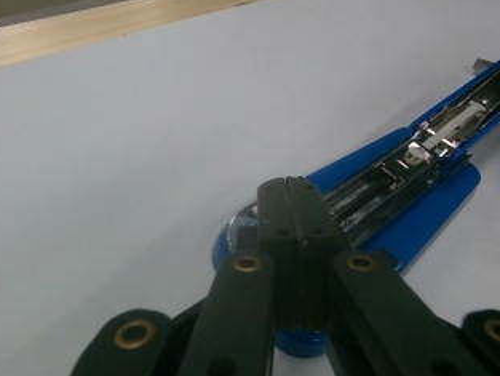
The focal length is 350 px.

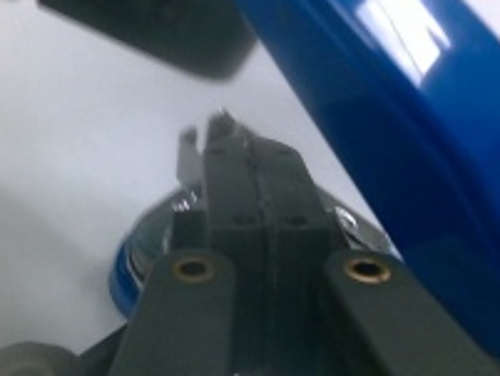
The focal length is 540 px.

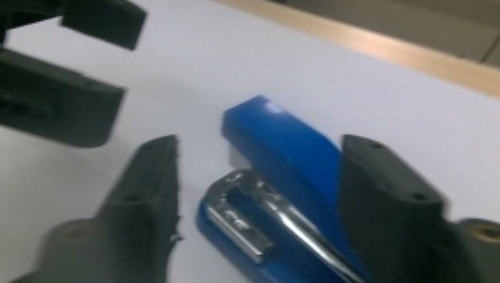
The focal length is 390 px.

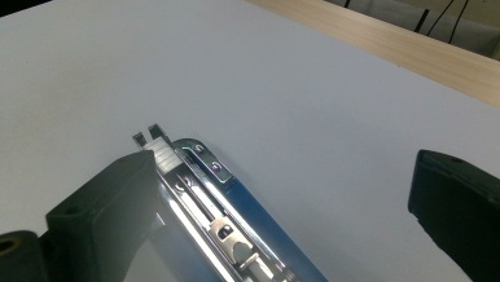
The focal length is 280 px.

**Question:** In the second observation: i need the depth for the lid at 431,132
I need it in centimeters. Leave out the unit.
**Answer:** 8.1

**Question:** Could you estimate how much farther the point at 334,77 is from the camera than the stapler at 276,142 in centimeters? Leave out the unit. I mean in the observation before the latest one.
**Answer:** 15.9

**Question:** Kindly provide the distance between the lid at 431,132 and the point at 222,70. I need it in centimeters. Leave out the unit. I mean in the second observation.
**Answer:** 3.7

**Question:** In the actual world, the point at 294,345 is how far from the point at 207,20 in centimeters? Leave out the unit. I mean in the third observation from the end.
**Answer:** 5.3

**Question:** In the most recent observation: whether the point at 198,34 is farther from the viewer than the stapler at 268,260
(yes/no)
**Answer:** Yes.

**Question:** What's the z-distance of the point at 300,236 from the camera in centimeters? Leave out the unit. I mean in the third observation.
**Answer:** 15.9

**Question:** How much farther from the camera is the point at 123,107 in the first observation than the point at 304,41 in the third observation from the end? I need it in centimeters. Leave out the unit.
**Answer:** 10.7

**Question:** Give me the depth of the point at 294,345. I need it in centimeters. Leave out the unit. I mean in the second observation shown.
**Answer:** 7.1

